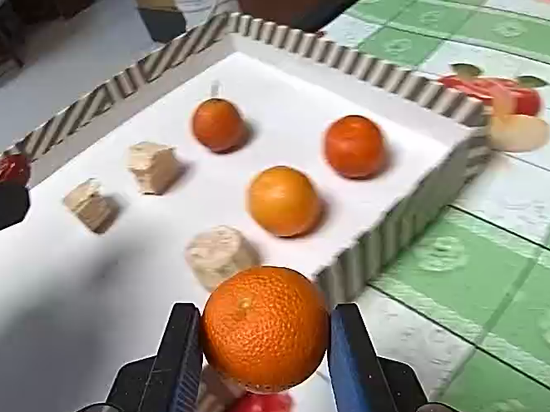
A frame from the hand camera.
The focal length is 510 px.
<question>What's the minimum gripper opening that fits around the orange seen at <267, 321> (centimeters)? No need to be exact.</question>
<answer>Something like 3 centimeters.</answer>
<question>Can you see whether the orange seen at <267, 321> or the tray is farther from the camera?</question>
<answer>The tray, by depth.</answer>
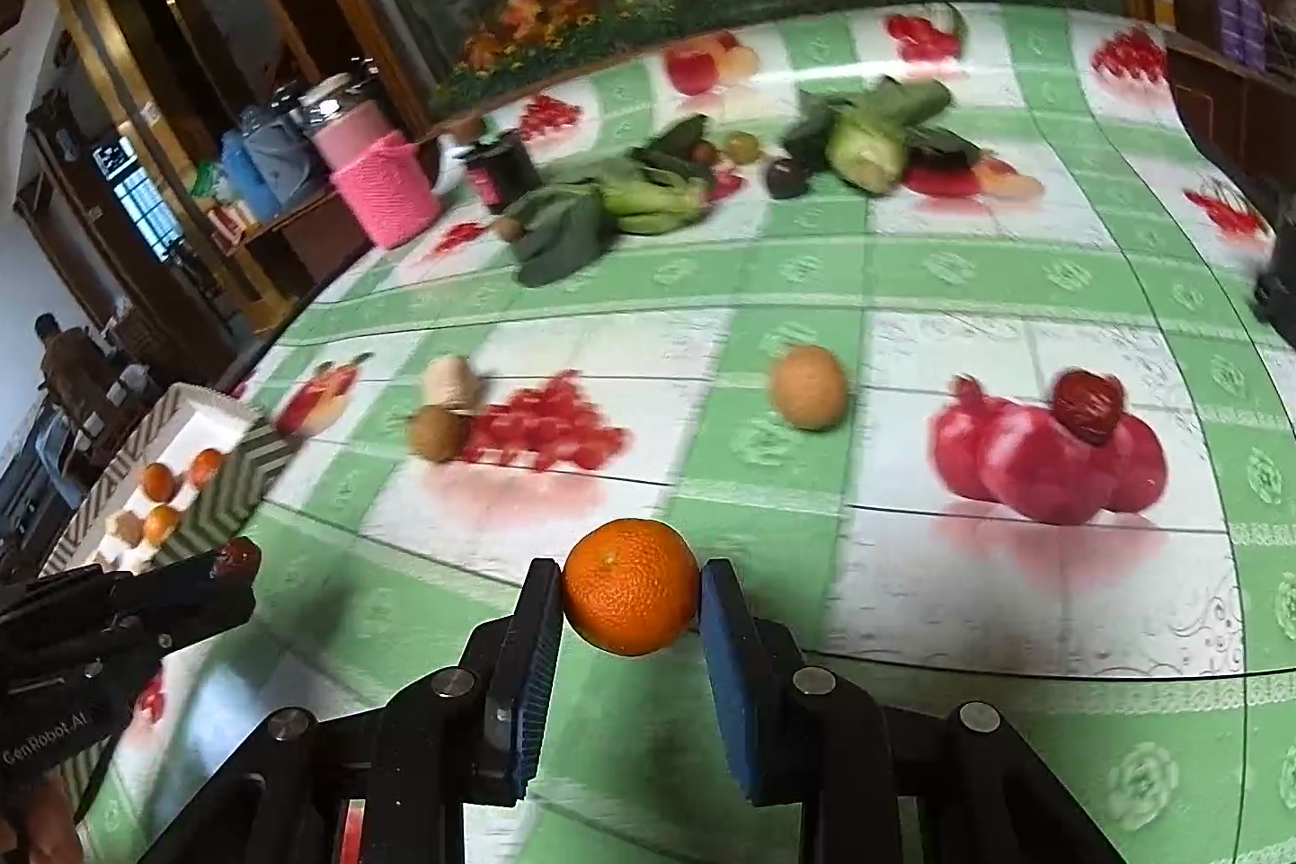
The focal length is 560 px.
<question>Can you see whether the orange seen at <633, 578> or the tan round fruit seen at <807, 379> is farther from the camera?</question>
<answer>The tan round fruit, by depth.</answer>
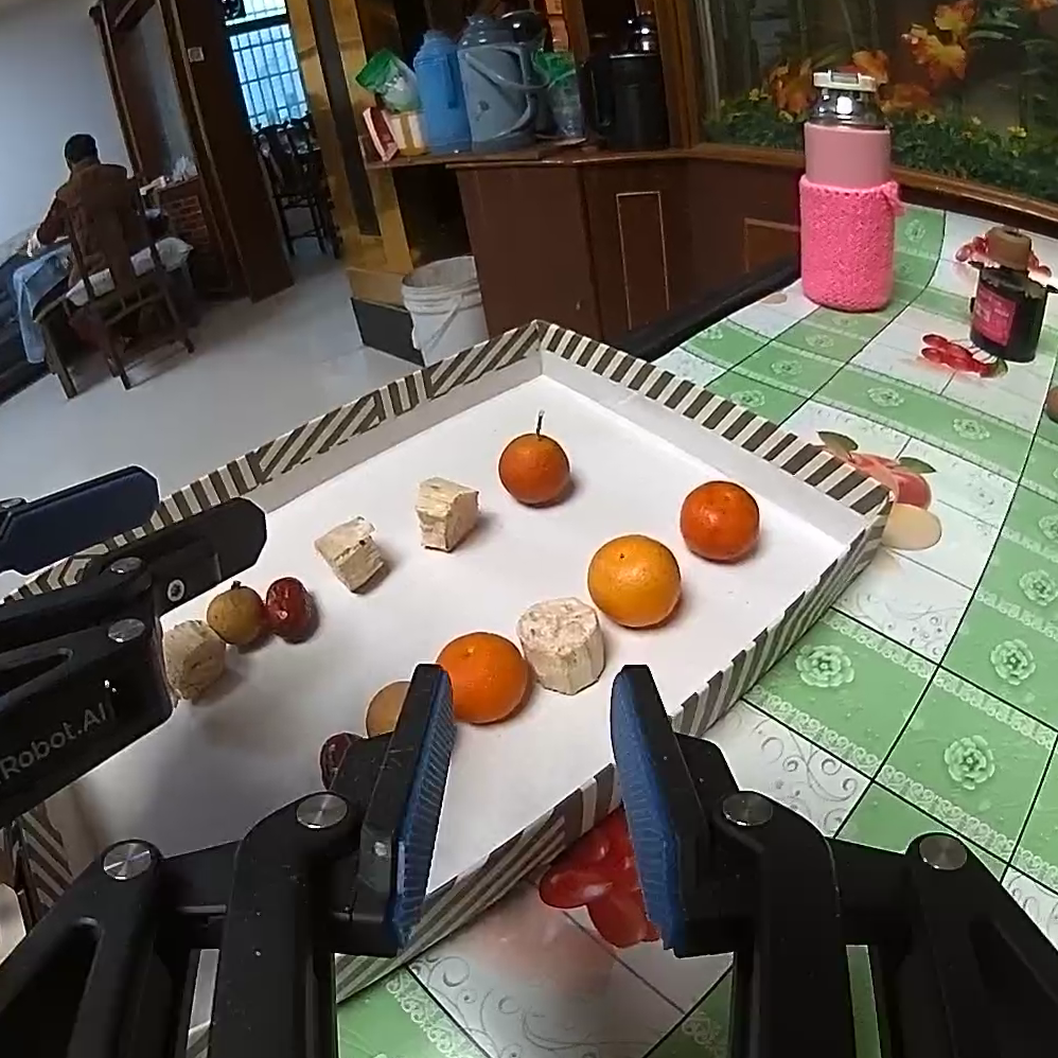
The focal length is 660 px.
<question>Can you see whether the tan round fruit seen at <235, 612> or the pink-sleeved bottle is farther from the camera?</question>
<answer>The pink-sleeved bottle, by depth.</answer>
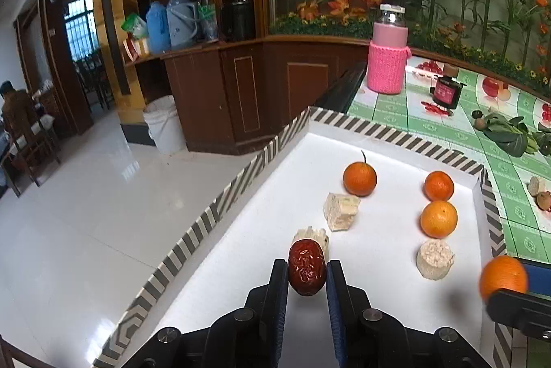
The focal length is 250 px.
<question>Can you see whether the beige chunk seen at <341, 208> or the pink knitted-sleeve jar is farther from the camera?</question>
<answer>The pink knitted-sleeve jar, by depth.</answer>
